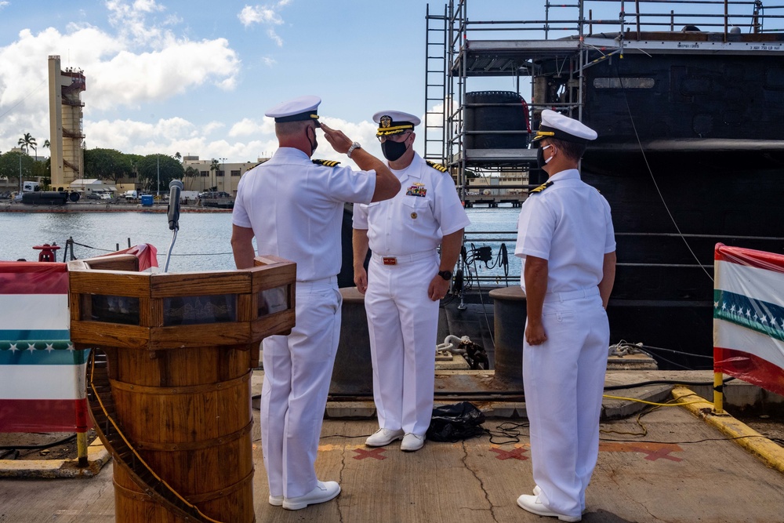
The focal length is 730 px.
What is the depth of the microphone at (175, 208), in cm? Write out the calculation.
Edges: (176, 179), (171, 230)
Actual size across the view: about 18.7 cm
Size in the image = sqrt((176 - 171)^2 + (230 - 179)^2) = 51 px
Distance = focal length * actual size / size in the image = 730 * 18.7 / 51 = 267.7 cm
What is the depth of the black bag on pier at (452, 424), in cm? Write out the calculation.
Edges: (427, 430), (485, 418)
Actual size across the view: about 40.9 cm
Size in the image = sqrt((485 - 427)^2 + (430 - 418)^2) = 59 px
Distance = focal length * actual size / size in the image = 730 * 40.9 / 59 = 506.1 cm
